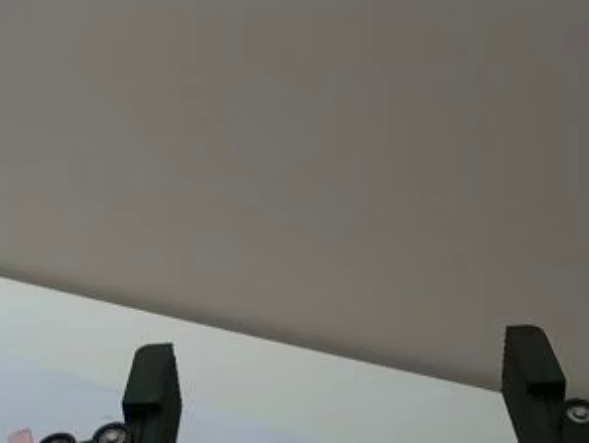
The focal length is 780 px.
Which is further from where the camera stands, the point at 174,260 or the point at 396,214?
the point at 174,260

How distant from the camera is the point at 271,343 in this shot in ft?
1.658

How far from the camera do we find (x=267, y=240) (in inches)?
18.97

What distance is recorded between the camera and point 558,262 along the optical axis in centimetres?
41.8

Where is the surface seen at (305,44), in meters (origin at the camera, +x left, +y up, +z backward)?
(-0.006, 0.096, -0.414)

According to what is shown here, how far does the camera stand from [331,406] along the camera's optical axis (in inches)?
17.78

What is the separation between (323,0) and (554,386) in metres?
0.290

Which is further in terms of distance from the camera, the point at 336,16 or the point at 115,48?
the point at 115,48

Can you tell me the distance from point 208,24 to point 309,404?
0.730 feet

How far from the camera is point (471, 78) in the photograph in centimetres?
38.9

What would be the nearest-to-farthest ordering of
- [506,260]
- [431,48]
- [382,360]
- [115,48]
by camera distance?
[431,48], [506,260], [115,48], [382,360]

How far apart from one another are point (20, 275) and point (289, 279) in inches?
8.34

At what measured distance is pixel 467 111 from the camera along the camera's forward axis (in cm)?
39.8

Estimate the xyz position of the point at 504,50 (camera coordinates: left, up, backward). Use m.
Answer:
(-0.104, 0.085, -0.377)

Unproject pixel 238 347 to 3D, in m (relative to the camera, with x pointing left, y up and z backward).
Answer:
(0.035, -0.079, -0.501)

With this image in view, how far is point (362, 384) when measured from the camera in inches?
18.45

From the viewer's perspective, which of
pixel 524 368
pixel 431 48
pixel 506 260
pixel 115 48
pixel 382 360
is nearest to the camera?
pixel 524 368

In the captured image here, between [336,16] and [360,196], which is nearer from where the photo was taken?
[336,16]

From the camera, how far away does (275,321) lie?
1.663ft

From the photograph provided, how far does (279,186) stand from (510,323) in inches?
6.07

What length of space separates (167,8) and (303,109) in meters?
0.097

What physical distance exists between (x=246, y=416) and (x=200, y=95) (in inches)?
7.24

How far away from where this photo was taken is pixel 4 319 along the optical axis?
0.523 meters
